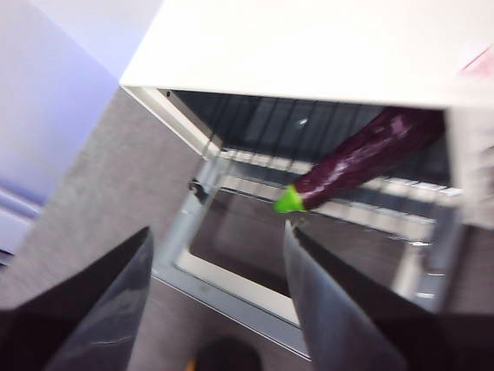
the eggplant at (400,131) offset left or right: 13.6 cm right
